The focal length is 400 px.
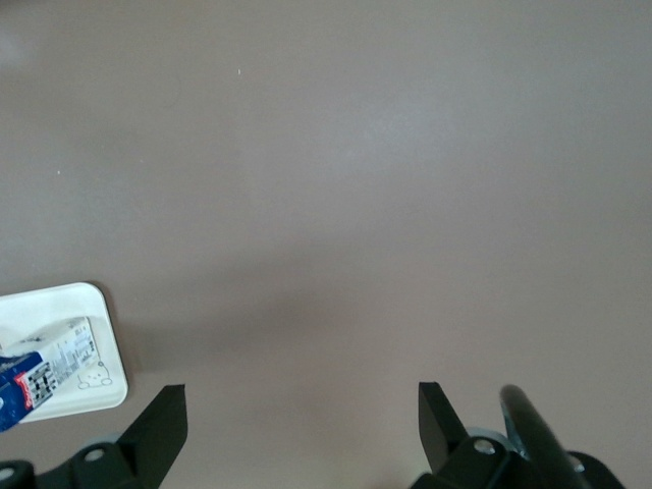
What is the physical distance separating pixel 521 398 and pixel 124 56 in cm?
68.0

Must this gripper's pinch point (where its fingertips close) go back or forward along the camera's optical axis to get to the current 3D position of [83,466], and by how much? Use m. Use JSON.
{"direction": "back", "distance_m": 0.064}

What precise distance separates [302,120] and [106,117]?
0.302 m

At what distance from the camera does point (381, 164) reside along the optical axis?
0.607m

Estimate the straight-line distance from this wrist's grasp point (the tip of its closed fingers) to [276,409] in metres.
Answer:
0.559

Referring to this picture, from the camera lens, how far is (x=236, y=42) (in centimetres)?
58.2

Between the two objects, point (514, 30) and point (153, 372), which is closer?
point (514, 30)

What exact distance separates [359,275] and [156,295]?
0.334 metres

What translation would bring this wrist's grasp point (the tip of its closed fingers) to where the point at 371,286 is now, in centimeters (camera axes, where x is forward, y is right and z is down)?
(47.3, 8.0, 0.6)

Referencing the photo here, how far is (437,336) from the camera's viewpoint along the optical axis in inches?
25.49

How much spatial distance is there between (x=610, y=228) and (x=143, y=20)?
78.4 cm

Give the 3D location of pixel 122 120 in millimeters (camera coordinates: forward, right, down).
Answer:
(603, -317, -193)

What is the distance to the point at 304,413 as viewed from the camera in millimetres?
672

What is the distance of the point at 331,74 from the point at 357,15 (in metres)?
0.091

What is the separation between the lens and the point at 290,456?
2.249 feet

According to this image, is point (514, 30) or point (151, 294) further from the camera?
point (151, 294)

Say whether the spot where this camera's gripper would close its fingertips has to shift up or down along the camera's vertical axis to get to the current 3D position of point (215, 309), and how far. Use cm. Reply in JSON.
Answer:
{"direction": "down", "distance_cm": 4.4}

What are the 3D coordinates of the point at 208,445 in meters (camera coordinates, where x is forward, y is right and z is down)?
(0.684, -0.210, 0.349)

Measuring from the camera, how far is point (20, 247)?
0.635m

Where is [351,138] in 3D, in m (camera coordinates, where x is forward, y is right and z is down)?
(0.601, 0.036, -0.165)

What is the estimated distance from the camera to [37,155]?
2.010 ft

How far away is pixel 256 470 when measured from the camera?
691mm

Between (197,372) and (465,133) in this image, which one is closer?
(465,133)

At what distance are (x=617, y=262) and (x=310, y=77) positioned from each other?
0.564 m

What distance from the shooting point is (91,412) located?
678mm
